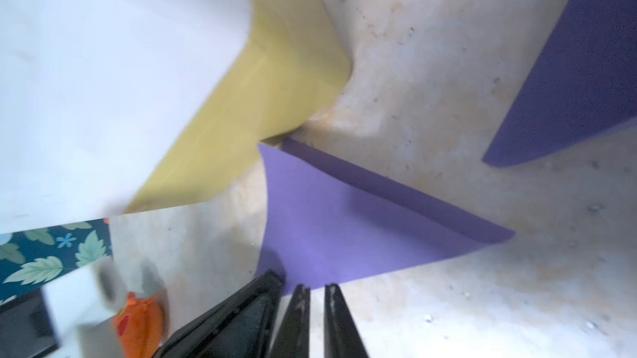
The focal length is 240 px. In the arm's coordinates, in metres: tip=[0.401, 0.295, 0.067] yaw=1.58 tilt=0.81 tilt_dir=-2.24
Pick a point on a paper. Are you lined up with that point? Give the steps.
Paper: pixel (351, 225)
Spot straight below the gripper: (370, 256)
Offset right in the image ≈ -0.011 m
Offset up in the image ≈ 0.016 m
Image right, in the arm's axes = (cos(yaw), sin(yaw)) = (cos(1.58), sin(1.58)) = (-0.009, 1.000)
Image up, in the arm's axes = (-sin(yaw), cos(yaw)) = (-1.000, -0.009)
Move = offset right × image right + offset up × image up = -0.011 × (-0.009, 1.000) + 0.016 × (-1.000, -0.009) = (-0.016, -0.011) m
Target = tip + move = (0.401, 0.295) + (-0.016, -0.011) = (0.385, 0.284) m
Distance to move = √((-0.016)² + (-0.011)²) = 0.019 m
Lined up (within 0.02 m)? 0.019 < 0.02, so yes
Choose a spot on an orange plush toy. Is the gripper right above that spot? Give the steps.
Orange plush toy: pixel (140, 319)
Spot straight below the gripper: (370, 256)
Offset right in the image ≈ -0.292 m
Offset up in the image ≈ -0.133 m
Image right, in the arm's axes = (cos(yaw), sin(yaw)) = (cos(1.58), sin(1.58)) = (-0.009, 1.000)
Image up, in the arm's axes = (-sin(yaw), cos(yaw)) = (-1.000, -0.009)
Move = offset right × image right + offset up × image up = -0.292 × (-0.009, 1.000) + (-0.133) × (-1.000, -0.009) = (0.136, -0.291) m
Target = tip + move = (0.401, 0.295) + (0.136, -0.291) = (0.537, 0.004) m
Distance to move = √(0.136² + (-0.291)²) = 0.321 m
Lined up (within 0.02 m)? 0.321 ≥ 0.02, so no
